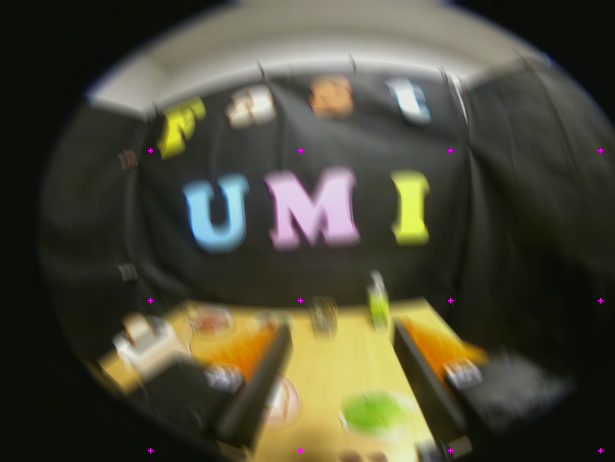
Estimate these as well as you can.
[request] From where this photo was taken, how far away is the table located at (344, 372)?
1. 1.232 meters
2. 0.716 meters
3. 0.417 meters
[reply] 3
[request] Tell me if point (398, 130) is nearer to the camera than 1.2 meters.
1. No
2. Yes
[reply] 2
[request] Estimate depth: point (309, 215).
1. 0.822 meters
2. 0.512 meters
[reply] 1
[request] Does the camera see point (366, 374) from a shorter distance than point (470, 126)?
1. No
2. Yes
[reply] 2
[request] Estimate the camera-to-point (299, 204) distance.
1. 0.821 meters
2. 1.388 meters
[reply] 1
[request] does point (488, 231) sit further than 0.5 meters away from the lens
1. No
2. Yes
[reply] 2
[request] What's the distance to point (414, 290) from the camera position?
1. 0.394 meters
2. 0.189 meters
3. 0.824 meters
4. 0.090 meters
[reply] 3
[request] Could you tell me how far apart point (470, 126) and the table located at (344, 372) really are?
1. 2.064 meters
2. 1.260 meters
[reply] 2
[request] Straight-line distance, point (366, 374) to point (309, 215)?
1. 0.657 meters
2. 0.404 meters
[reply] 1
